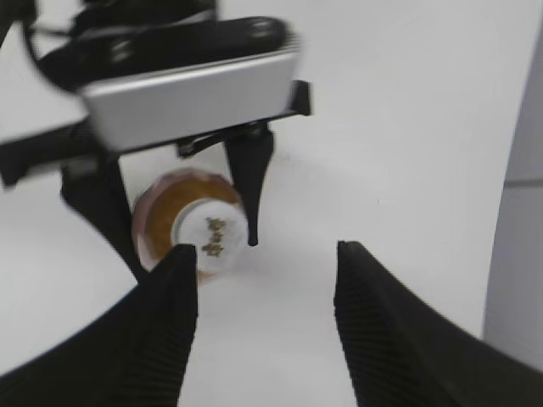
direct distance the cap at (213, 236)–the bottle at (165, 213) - 5 cm
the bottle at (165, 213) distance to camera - 21 cm
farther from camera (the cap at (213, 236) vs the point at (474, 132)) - the point at (474, 132)
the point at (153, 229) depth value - 21 cm
